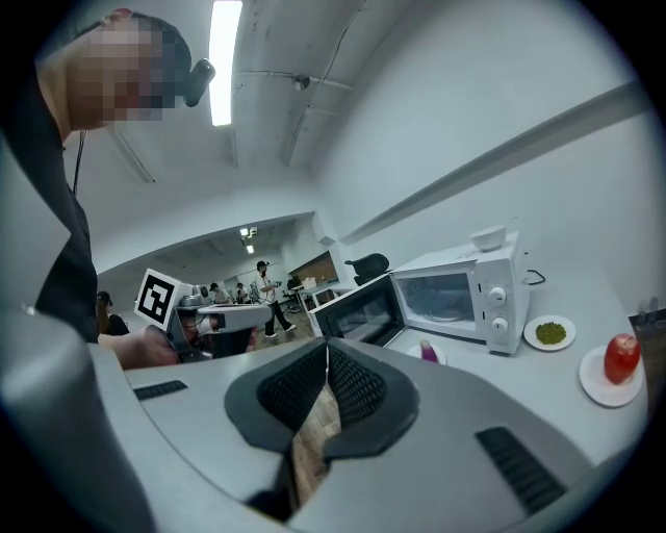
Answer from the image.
[request] Where along the depth axis is point x=299, y=349, counting from the camera in cm?
[reply] 9.0
[request] Where along the depth axis is point x=329, y=137, counting from the camera in cm?
[reply] 207.8
[request] Where along the depth axis is point x=477, y=260, counting from the camera in cm?
[reply] 29.1
